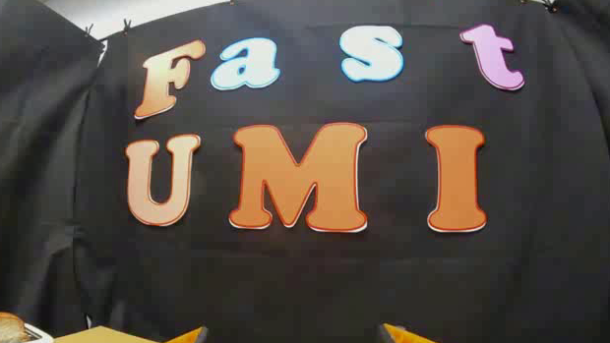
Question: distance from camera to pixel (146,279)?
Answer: 90.9 cm

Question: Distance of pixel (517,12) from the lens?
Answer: 87.8 cm

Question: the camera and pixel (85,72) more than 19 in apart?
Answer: yes

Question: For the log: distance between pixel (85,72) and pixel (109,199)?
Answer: 73.3 cm

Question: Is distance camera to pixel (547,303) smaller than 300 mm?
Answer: no

